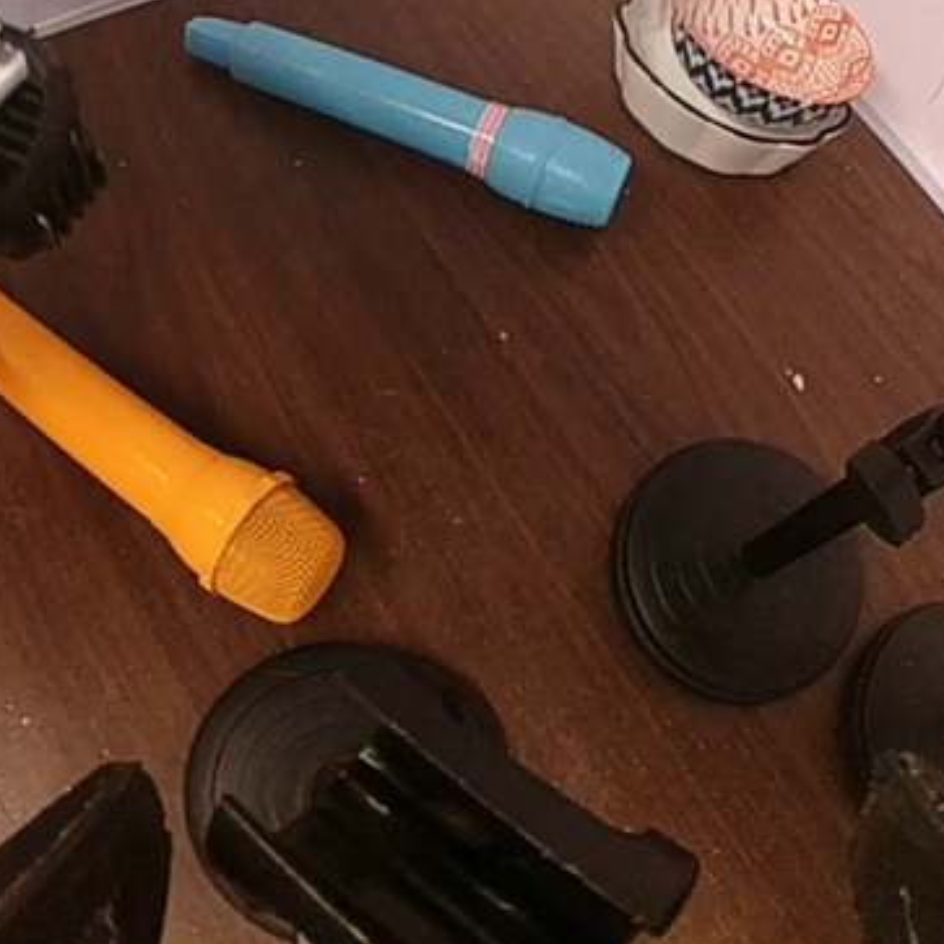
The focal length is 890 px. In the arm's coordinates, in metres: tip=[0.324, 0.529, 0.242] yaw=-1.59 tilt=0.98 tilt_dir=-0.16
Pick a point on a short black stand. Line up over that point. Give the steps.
Short black stand: pixel (370, 828)
Where the gripper would land: (510, 819)
Gap right in the image: about -0.016 m
Gap up in the image: about 0.000 m
Image right, in the arm's axes = (cos(yaw), sin(yaw)) = (cos(-1.59), sin(-1.59)) = (-0.019, -1.000)
Image up, in the arm's axes = (-sin(yaw), cos(yaw)) = (1.000, -0.019)
Move = gap right * image right + gap up * image up = -0.016 * (-0.019, -1.000) + 0.000 * (1.000, -0.019) = (0.000, 0.016) m
New position = tip + move = (0.324, 0.529) + (0.000, 0.016) = (0.324, 0.545) m
Distance to move = sqrt(0.000^2 + 0.016^2) = 0.016 m
Already lined up (within 0.02 m)? 0.016 < 0.02, so yes
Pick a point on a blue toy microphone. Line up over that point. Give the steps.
Blue toy microphone: pixel (539, 159)
Where the gripper would land: (510, 819)
Gap right in the image: about 0.053 m
Gap up in the image: about 0.273 m
Image right, in the arm's axes = (cos(yaw), sin(yaw)) = (cos(-1.59), sin(-1.59)) = (-0.019, -1.000)
Image up, in the arm's axes = (-sin(yaw), cos(yaw)) = (1.000, -0.019)
Move = gap right * image right + gap up * image up = 0.053 * (-0.019, -1.000) + 0.273 * (1.000, -0.019) = (0.272, -0.058) m
New position = tip + move = (0.324, 0.529) + (0.272, -0.058) = (0.596, 0.471) m
Distance to move = sqrt(0.272^2 + (-0.058)^2) = 0.278 m
Already lined up (within 0.02 m)? 0.278 >= 0.02, so no
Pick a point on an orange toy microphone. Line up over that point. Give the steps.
Orange toy microphone: pixel (243, 529)
Where the gripper would land: (510, 819)
Gap right in the image: about -0.053 m
Gap up in the image: about 0.093 m
Image right, in the arm's axes = (cos(yaw), sin(yaw)) = (cos(-1.59), sin(-1.59)) = (-0.019, -1.000)
Image up, in the arm's axes = (-sin(yaw), cos(yaw)) = (1.000, -0.019)
Move = gap right * image right + gap up * image up = -0.053 * (-0.019, -1.000) + 0.093 * (1.000, -0.019) = (0.094, 0.051) m
New position = tip + move = (0.324, 0.529) + (0.094, 0.051) = (0.418, 0.580) m
Distance to move = sqrt(0.094^2 + 0.051^2) = 0.107 m
Already lined up (within 0.02 m)? 0.107 >= 0.02, so no
